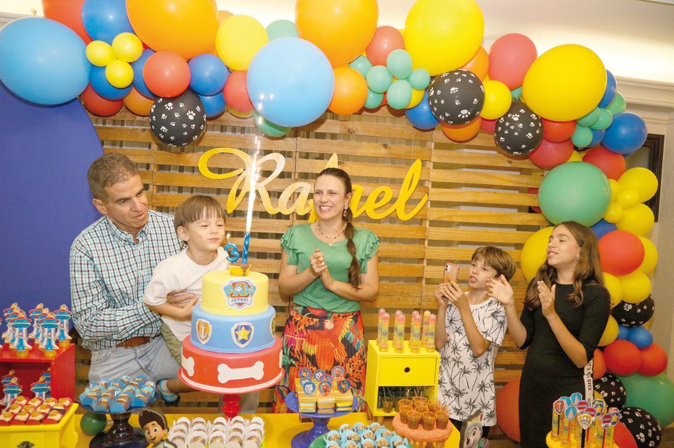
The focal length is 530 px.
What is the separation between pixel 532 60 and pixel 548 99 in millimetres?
381

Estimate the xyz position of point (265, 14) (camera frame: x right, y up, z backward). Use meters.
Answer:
(-0.57, 1.66, -4.22)

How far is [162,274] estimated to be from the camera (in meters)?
2.48

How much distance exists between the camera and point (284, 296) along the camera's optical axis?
3.63m

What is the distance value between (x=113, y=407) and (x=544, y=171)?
11.9 ft

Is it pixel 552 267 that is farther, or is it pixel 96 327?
pixel 552 267

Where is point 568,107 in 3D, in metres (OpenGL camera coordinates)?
(1.53, 0.77, -3.52)

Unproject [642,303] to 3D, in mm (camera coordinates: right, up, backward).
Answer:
(2353, -613, -4092)

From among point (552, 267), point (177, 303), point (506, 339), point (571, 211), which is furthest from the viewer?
point (506, 339)

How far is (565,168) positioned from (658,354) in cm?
172

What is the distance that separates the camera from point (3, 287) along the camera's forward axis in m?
3.60

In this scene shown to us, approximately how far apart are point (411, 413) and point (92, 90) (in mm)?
2938

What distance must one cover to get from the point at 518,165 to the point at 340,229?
189 cm

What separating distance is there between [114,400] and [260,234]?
105 inches

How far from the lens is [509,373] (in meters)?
4.48

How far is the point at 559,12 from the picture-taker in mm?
3935

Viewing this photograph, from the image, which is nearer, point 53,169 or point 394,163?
point 53,169

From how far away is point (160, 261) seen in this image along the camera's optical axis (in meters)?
2.79

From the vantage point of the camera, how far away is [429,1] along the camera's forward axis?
3.38 m

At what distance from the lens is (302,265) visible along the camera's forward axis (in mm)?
3170

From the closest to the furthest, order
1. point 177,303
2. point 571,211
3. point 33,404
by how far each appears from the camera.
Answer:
point 33,404, point 177,303, point 571,211

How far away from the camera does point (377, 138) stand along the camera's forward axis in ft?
16.1

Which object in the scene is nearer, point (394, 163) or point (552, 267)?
point (552, 267)
